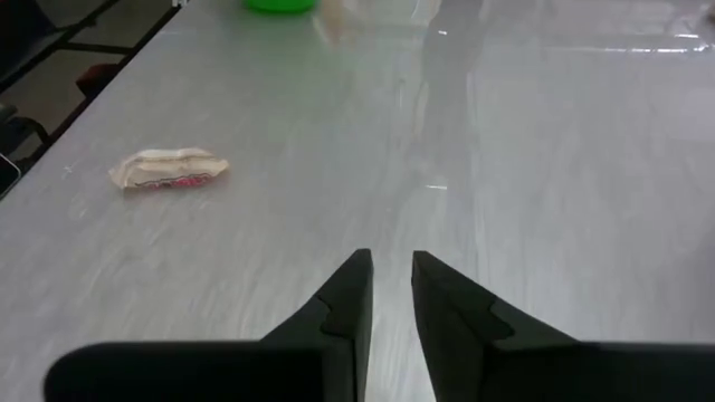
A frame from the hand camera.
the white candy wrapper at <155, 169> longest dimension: 8.0cm
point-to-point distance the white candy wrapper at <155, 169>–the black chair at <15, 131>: 12.9cm
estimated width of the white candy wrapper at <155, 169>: 2.6cm
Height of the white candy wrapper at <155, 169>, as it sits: 2.1cm
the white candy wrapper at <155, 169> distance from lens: 25.3cm
